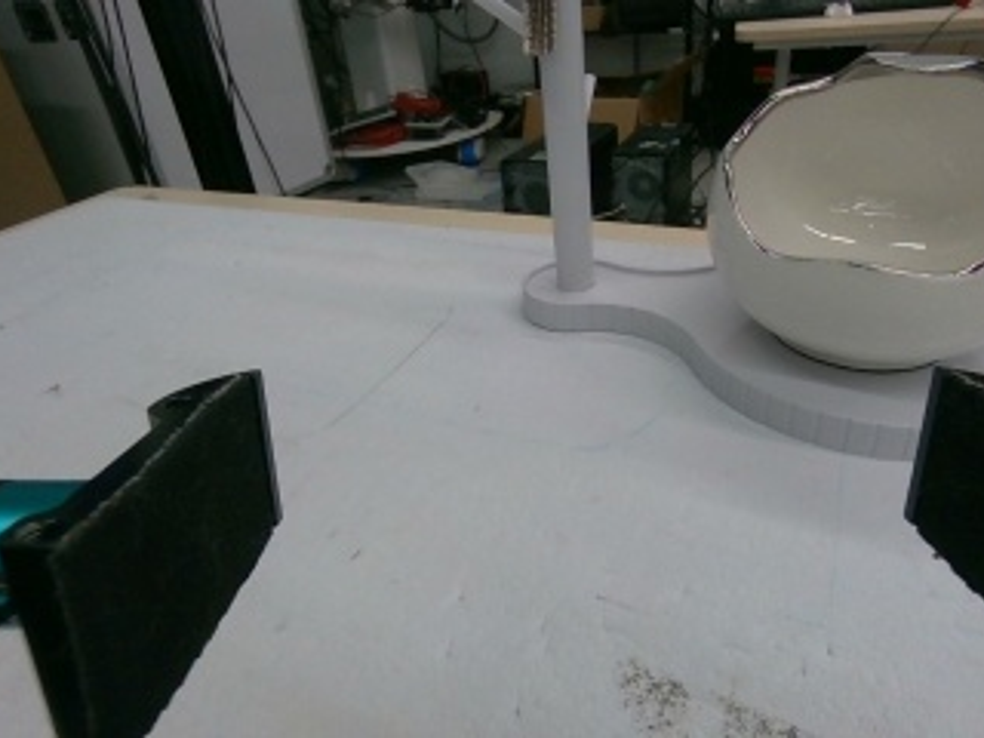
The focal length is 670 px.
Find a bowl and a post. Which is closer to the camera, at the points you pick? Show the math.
Bowl: at (911, 216), depth ~ 27.8 cm
Post: at (567, 152), depth ~ 31.4 cm
Comparison: 27.8 < 31.4
Closer: bowl
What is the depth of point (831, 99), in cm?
27.5
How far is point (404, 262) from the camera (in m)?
0.437
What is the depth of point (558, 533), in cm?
23.0
